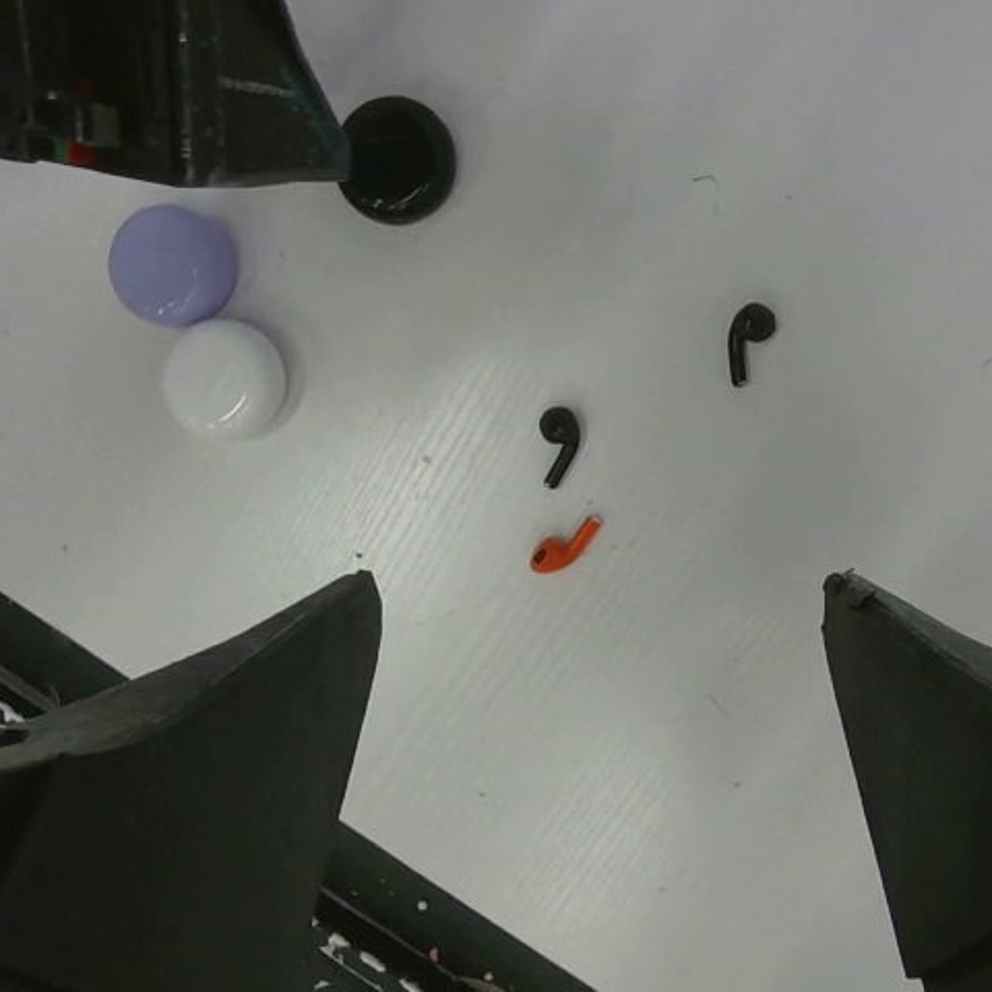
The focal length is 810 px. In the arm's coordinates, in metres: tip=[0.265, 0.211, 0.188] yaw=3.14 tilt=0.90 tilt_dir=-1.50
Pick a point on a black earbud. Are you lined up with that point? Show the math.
Black earbud: at (755, 321)
Going straight down, the gripper lands at: (640, 543)
Error right in the image ≈ 0.046 m
Error up in the image ≈ 0.086 m
Image right, in the arm's axes = (cos(yaw), sin(yaw)) = (cos(3.14), sin(3.14)) = (-1.000, 0.002)
Image up, in the arm's axes = (-sin(yaw), cos(yaw)) = (-0.002, -1.000)
Move = error right × image right + error up × image up = 0.046 × (-1.000, 0.002) + 0.086 × (-0.002, -1.000) = (-0.046, -0.086) m
Goal = tip + move = (0.265, 0.211) + (-0.046, -0.086) = (0.219, 0.125) m
Distance to move = √((-0.046)² + (-0.086)²) = 0.098 m
Lined up (within 0.02 m)? 0.098 ≥ 0.02, so no
